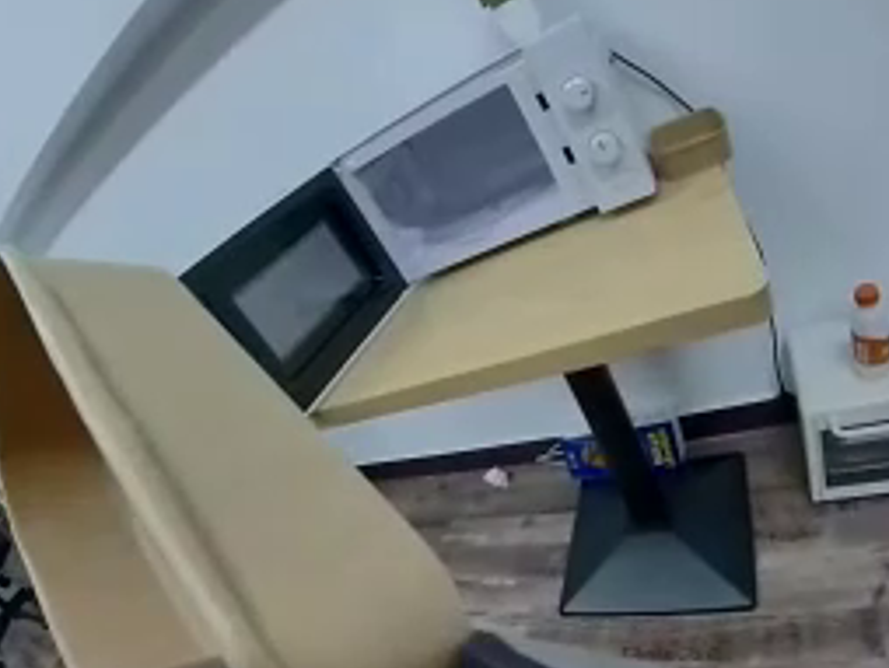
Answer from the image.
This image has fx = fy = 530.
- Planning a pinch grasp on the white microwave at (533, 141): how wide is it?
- 0.238 metres
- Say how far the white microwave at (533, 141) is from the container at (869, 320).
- 0.640 metres
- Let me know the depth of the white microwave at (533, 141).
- 0.689 metres
